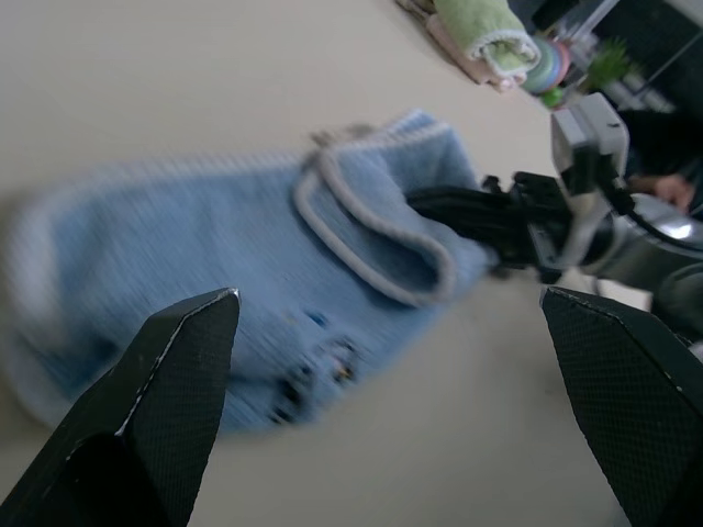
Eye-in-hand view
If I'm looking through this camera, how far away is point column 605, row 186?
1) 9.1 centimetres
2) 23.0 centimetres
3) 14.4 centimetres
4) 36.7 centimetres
2) 23.0 centimetres

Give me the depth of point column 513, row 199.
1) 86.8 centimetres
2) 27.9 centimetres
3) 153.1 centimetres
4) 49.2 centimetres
2) 27.9 centimetres

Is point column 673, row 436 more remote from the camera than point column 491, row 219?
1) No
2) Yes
1) No

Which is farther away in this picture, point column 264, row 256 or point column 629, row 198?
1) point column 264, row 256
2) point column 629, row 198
2) point column 629, row 198

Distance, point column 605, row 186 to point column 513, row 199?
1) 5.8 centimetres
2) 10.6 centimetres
1) 5.8 centimetres

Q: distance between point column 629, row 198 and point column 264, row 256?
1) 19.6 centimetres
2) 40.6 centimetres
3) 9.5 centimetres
1) 19.6 centimetres

